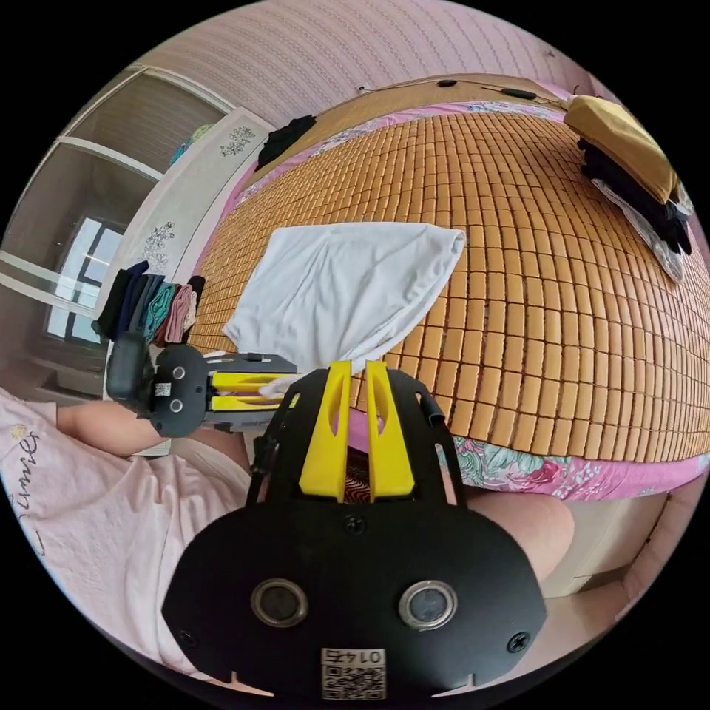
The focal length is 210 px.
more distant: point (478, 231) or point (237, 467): point (237, 467)
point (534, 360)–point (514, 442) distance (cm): 9.0
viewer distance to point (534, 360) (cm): 17.5
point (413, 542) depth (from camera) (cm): 3.9
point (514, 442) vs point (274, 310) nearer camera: point (514, 442)
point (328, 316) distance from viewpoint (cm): 32.2
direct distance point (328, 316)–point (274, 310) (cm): 14.2
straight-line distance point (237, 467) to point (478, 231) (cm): 58.6
